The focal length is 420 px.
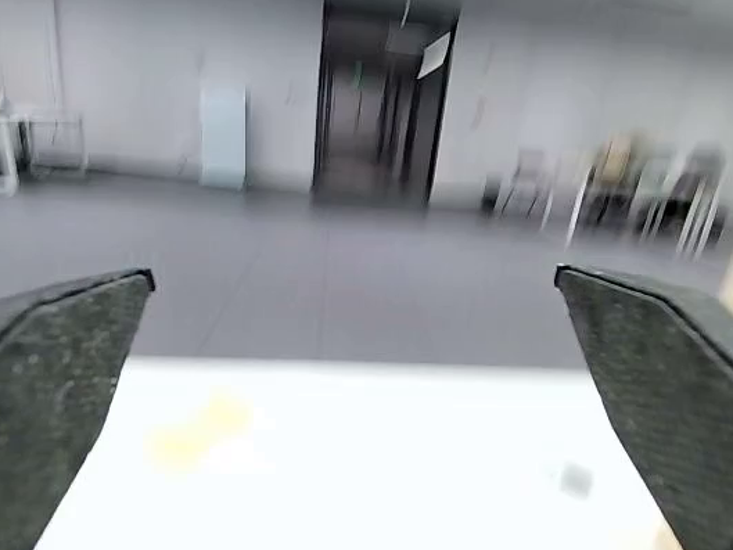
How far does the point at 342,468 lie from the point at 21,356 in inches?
13.06

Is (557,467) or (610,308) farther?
(557,467)

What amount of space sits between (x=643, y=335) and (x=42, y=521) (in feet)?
0.370

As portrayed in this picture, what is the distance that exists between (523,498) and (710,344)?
34.3 centimetres

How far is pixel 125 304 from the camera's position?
0.096 meters

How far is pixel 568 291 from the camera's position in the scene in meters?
0.098

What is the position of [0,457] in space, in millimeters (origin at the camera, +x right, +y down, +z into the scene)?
(-58, 29, 68)

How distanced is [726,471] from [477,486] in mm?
331

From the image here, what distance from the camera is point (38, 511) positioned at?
7.6cm

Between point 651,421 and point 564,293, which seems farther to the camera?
point 564,293

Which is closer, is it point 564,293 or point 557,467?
point 564,293

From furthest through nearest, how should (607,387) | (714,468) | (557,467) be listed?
(557,467) → (607,387) → (714,468)

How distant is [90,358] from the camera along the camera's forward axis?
0.283 ft

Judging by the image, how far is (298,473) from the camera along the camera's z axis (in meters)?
0.356

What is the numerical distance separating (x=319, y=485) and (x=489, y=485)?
5.65 inches

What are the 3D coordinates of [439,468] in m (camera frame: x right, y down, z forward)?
(0.064, 0.170, 0.369)

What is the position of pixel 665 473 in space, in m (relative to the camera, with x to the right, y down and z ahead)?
(0.052, 0.035, 0.072)

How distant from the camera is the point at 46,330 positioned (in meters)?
0.075

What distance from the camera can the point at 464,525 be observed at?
0.322m

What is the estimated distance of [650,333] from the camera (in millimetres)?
73

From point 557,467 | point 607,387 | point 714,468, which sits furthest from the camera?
point 557,467

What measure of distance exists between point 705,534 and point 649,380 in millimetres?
25

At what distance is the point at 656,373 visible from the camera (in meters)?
0.072
